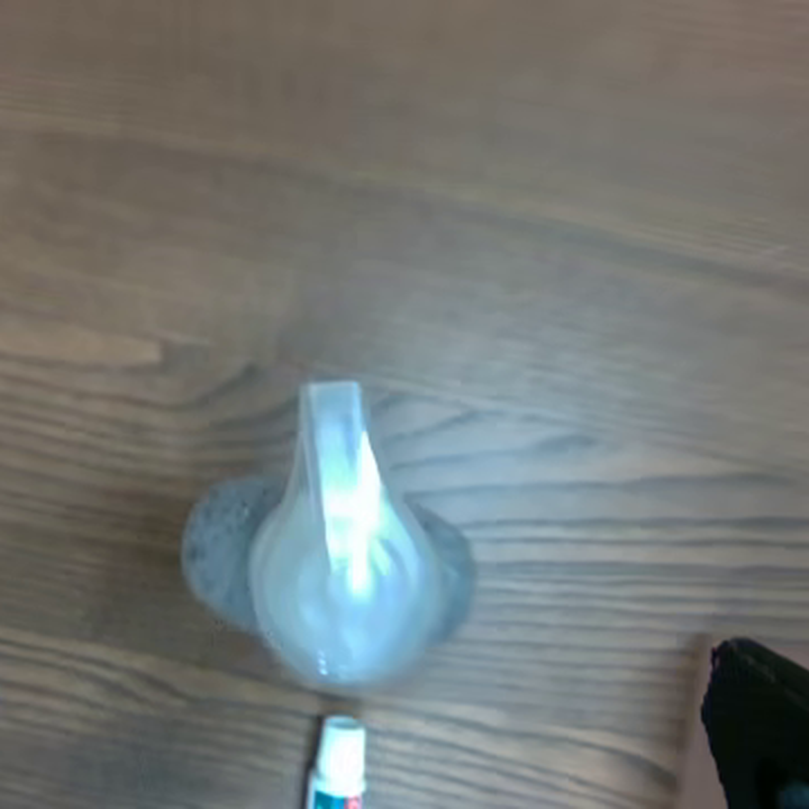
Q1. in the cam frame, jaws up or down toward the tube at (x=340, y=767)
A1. down

